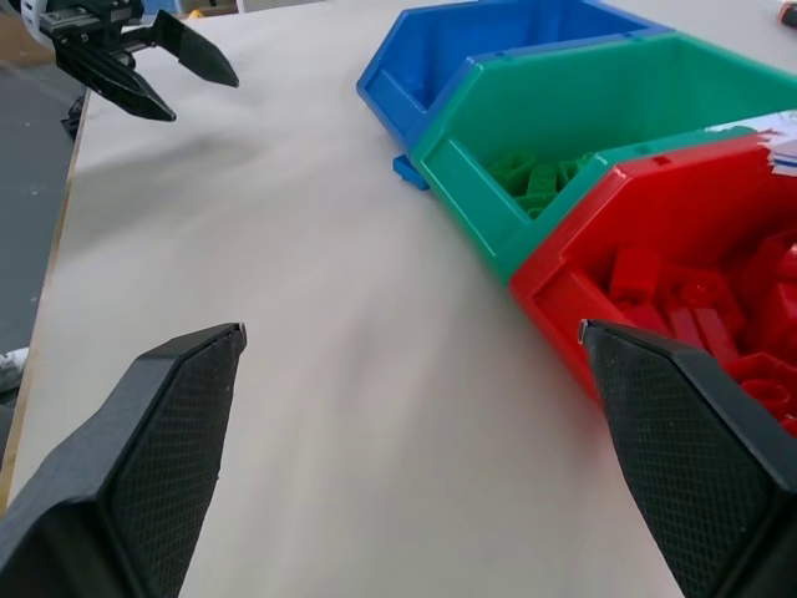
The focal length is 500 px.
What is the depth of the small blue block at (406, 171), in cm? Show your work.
Actual span: about 2.6 cm
Edges: (396, 157), (419, 188)
Apparent span = sqrt((419 - 396)^2 + (188 - 157)^2) = 39 px
Distance from the camera = focal length * actual span / apparent span = 500 * 2.6 / 39 = 33.3 cm
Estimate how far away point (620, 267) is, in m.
0.209
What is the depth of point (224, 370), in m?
0.090
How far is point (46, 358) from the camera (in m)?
0.236
